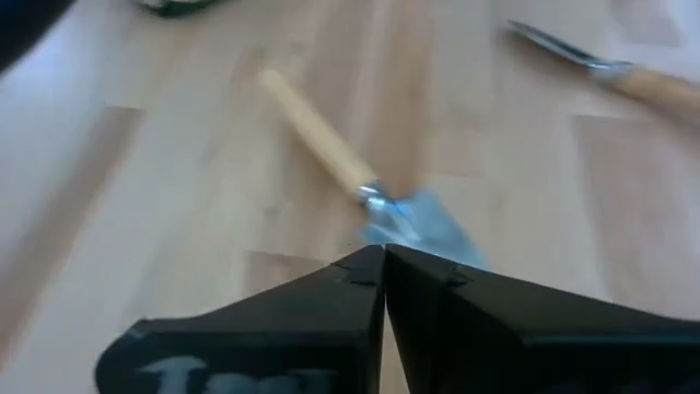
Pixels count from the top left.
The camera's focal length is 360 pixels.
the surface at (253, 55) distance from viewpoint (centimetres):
25.1
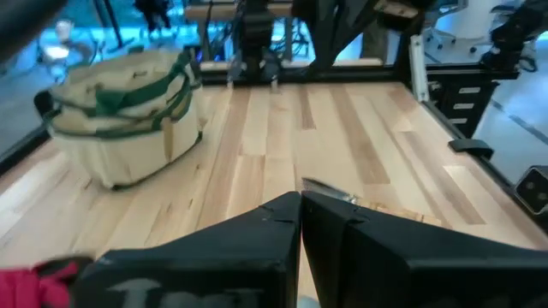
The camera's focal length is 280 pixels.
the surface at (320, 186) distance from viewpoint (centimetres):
37.9
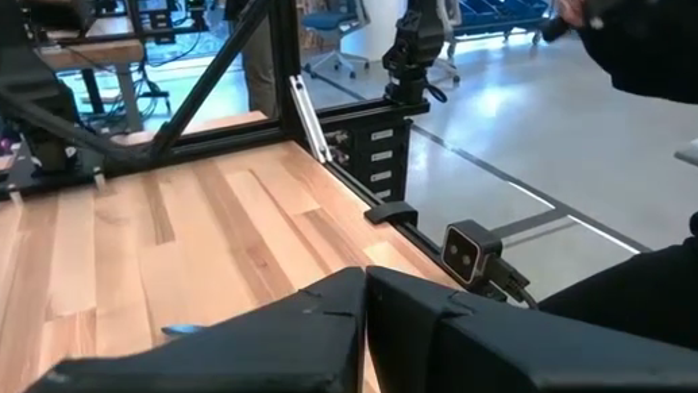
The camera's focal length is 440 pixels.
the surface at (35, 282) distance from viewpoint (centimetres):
42.2
